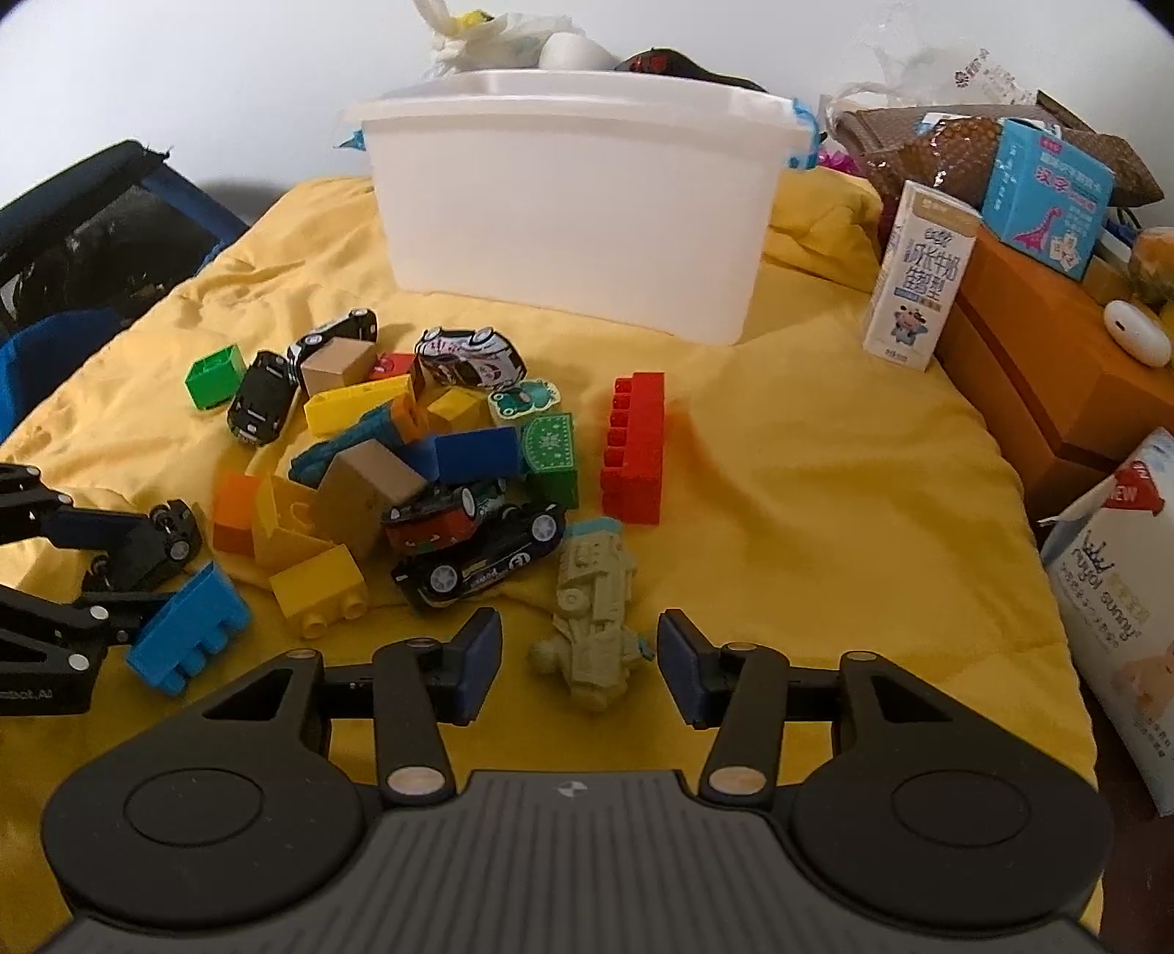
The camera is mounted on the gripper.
Prompt: Given the milk carton and the black toy car, return the one closer to the camera.
Response: the black toy car

Prompt: The pale green toy vehicle and the red brick: which of them is farther from the lens?
Response: the red brick

Prompt: Need depth of the white plastic bin from the camera. (in centimeters)
Response: around 26.8 centimeters

Prompt: the red brick how wide
(in centimeters)
Response: around 2.2 centimeters

Prompt: Estimate how far the pale green toy vehicle near (594, 616) lies from the red brick near (631, 448) in the physical scene. (in centimeters)
Response: around 7.2 centimeters

